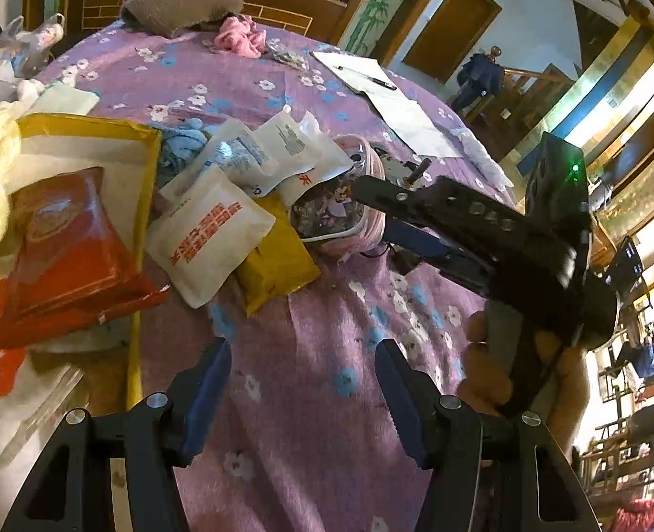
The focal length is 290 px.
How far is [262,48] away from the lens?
0.410 meters

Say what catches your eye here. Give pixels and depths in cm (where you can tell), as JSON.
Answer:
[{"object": "purple flowered blanket", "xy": [305, 390], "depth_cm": 17.7}, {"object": "pen", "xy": [374, 80], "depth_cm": 53.0}, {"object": "yellow-edged box", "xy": [134, 210]}, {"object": "yellow pack", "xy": [277, 257], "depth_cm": 18.9}, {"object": "brown cushion", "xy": [181, 6]}, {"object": "red pack", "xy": [67, 247], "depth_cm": 10.0}]

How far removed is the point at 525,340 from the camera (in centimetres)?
13.1

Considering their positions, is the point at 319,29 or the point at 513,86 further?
the point at 513,86

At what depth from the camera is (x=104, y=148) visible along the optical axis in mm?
171

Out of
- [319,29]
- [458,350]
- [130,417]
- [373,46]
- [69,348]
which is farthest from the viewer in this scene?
[373,46]

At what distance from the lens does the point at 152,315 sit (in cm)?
15.6

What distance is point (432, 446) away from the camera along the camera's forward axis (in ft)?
0.207

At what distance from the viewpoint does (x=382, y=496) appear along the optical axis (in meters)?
0.155

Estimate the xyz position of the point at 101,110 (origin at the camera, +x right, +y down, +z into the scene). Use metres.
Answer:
(-0.232, -0.168, 0.210)

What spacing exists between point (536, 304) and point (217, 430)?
18.0cm

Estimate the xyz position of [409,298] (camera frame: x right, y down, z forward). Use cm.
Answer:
(7.6, 2.9, 26.0)

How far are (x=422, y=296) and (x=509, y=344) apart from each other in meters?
0.133

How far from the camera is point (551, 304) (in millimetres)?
106

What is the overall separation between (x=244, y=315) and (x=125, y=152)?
162 millimetres

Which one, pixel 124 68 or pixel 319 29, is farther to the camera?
pixel 319 29

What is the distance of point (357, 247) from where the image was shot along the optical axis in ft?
0.705

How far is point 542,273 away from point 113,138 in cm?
28.5
